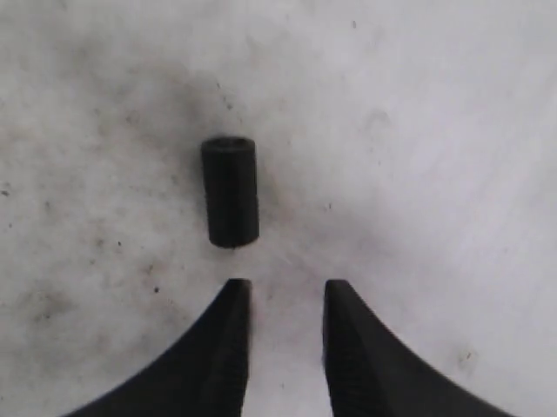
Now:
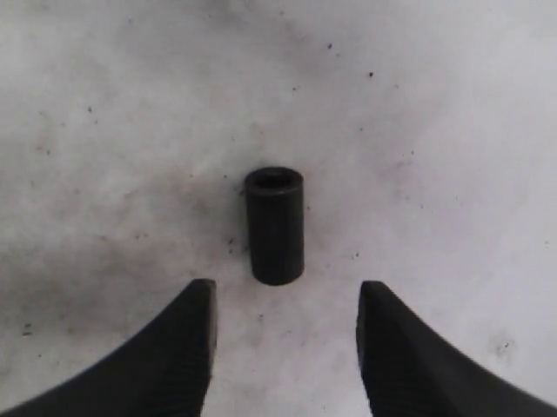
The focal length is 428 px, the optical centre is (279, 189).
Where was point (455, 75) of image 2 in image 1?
[430, 37]
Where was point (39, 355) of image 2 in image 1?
[9, 221]
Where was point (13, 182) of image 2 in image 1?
[24, 22]
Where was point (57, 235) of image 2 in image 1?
[53, 90]
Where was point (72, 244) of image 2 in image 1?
[66, 103]
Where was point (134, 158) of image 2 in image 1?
[138, 31]
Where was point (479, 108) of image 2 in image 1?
[451, 76]
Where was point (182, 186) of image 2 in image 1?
[177, 73]
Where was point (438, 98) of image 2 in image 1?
[415, 56]
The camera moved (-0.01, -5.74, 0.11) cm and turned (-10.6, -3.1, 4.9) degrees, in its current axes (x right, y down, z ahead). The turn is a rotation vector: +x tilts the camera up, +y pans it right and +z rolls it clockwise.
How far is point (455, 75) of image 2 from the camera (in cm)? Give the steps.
Same point in image 1: (430, 37)
Lens distortion: small
With the camera's turn undone = (430, 37) rotated by (10.6, 3.1, -4.9) degrees = (453, -80)
Shift in y = -80 - 75 = -155 px
Pixels from centre = -80 - 189 = -269 px
Depth = (focal length * move down - pixels from centre * move ahead) / shift = (428 * (-5.74) - (-269) * 0.11) / (-155) = (-2456.72 - (-29.59)) / (-155) = -2427.13 / (-155) = 15.7 cm
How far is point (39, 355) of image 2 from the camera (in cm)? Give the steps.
Same point in image 1: (9, 221)
Lens distortion: small
With the camera's turn undone = (9, 221) rotated by (10.6, 3.1, -4.9) degrees = (41, 163)
Shift in y = 163 - 355 = -192 px
Pixels from centre = 163 - 189 = -26 px
Depth = (focal length * move down - pixels from centre * move ahead) / shift = (428 * (-5.74) - (-26) * 0.11) / (-192) = (-2456.72 - (-2.86)) / (-192) = -2453.86 / (-192) = 12.8 cm
